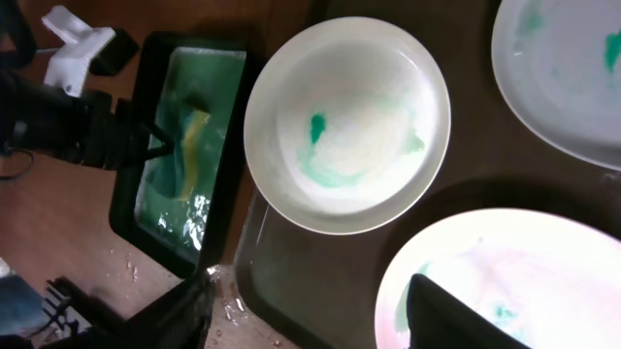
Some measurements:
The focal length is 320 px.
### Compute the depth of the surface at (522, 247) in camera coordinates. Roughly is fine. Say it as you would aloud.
Twenty-two centimetres.

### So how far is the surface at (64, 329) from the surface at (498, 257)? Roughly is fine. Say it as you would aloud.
Sixty-two centimetres.

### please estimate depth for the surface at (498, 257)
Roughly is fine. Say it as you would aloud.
Twenty-three centimetres.

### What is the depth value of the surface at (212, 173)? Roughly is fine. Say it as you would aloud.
Thirty-eight centimetres.

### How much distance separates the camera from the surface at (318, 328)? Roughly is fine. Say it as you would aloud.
Thirty centimetres.

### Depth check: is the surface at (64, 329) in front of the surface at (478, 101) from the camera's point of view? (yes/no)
No.

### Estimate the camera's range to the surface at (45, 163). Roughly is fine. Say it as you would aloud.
Sixty-three centimetres.

